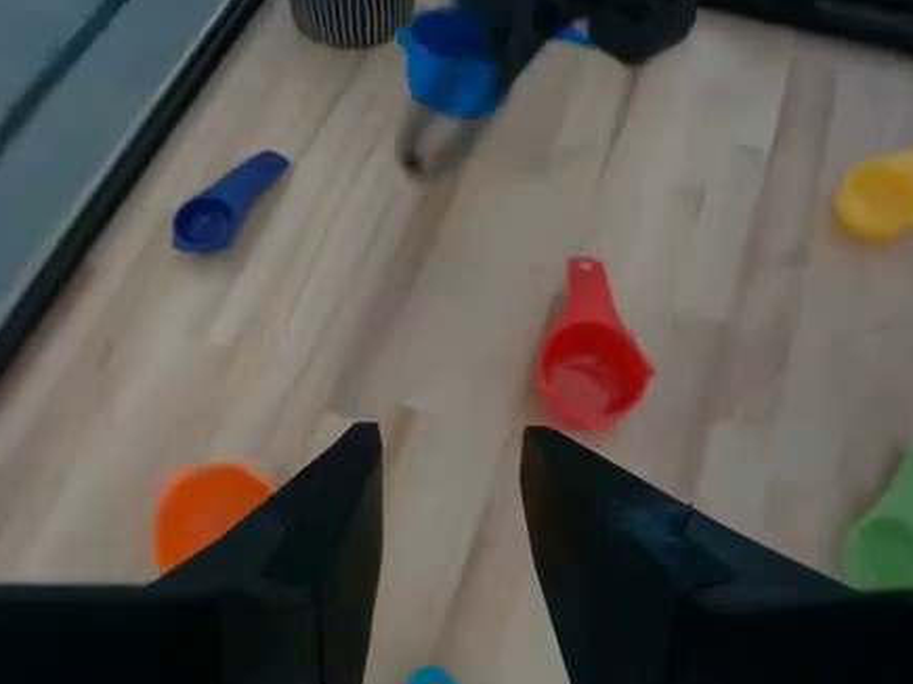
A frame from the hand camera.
(1) Would 'it's to the left of the red cup near (597, 372)' be a correct hint for locating the orange cup near (219, 492) in this photo?
a. no
b. yes
Solution: b
(2) To line the orange cup near (219, 492) up vertically with the red cup near (597, 372) in the picture, must the orange cup near (219, 492) slide to the left?
a. no
b. yes
Solution: a
